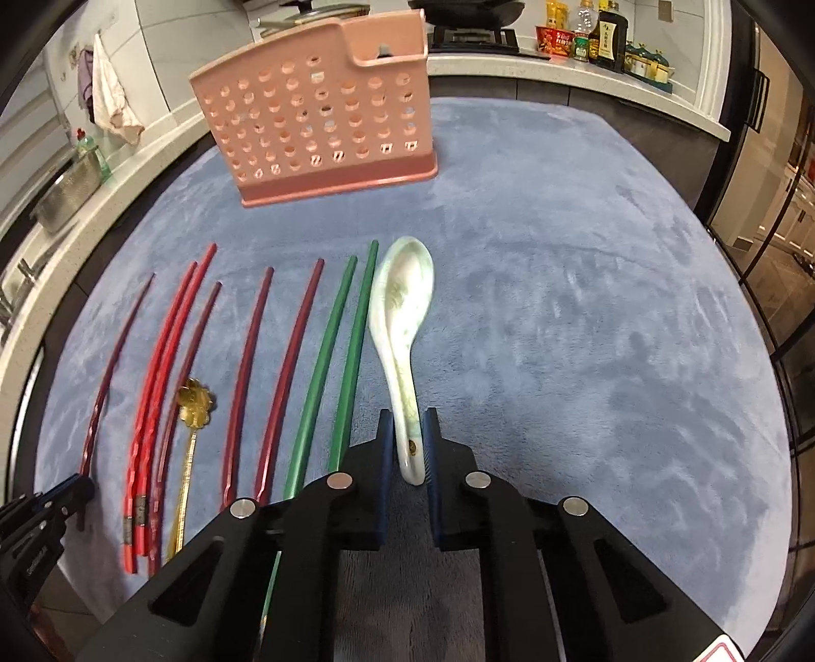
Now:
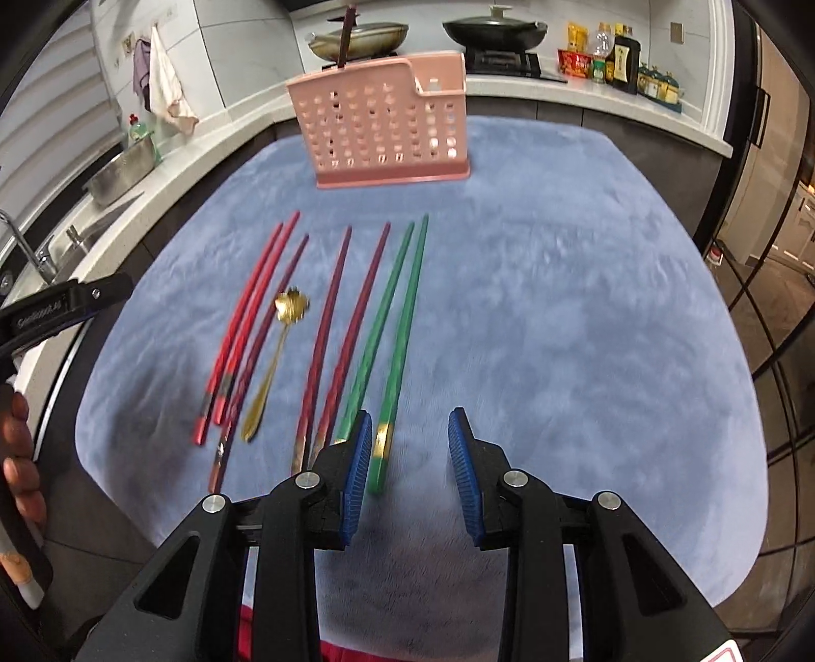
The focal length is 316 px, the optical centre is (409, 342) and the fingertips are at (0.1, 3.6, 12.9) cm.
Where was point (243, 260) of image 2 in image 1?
[154, 319]
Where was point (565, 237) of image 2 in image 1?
[579, 268]
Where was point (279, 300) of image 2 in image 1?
[181, 396]
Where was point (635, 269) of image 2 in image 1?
[674, 315]
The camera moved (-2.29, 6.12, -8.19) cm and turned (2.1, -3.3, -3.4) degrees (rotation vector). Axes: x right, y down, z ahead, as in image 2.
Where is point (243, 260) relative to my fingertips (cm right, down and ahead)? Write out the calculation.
Match in image 1: (154, 319)
Lens distortion: too large to triangulate
Estimated depth ~ 28.6 cm
Right of the camera ~ -17.1 cm
Down from the camera ~ -8.4 cm
From the fingertips = (right, down, depth) - fingertips = (-17.1, -8.4, 28.6) - (0.1, 3.6, 12.9) = (-17.2, -12.0, 15.7) cm
Between the fingers? no
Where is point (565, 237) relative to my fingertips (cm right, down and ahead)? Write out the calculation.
Match in image 1: (579, 268)
Lens distortion: too large to triangulate
Estimated depth ~ 24.6 cm
Right of the camera ~ 13.9 cm
Down from the camera ~ -9.4 cm
From the fingertips = (right, down, depth) - fingertips = (13.9, -9.4, 24.6) - (0.1, 3.6, 12.9) = (13.8, -13.0, 11.7) cm
Between the fingers? no
